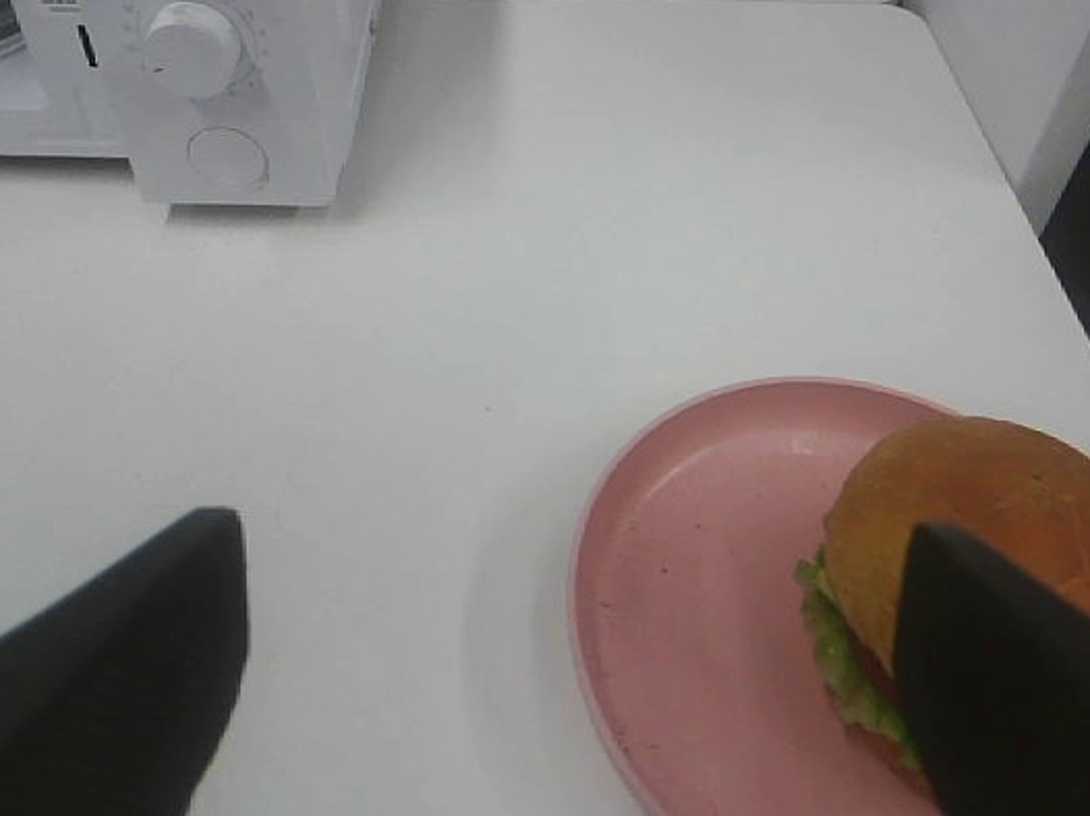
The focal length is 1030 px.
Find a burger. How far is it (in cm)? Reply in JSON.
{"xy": [995, 479], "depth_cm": 28.1}
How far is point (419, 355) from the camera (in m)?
0.459
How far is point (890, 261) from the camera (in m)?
0.518
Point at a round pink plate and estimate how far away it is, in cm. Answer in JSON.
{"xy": [715, 719], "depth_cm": 33.9}
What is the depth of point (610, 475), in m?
0.376
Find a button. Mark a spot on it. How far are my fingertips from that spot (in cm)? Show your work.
Where the fingertips would meet: pixel (587, 588), depth ~ 12.0 cm
Button: pixel (226, 158), depth ~ 48.9 cm
Ahead = object depth - fingertip depth = 48.9 - 12.0 = 36.9 cm
Right of the fingertips ~ -16.8 cm
Down from the fingertips ~ -10.7 cm
Straight-line distance = sqrt(ahead**2 + right**2 + down**2) = sqrt(36.9**2 + (-16.8)**2 + (-10.7)**2) = 41.9 cm
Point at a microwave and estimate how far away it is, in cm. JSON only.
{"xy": [166, 15], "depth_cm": 42.7}
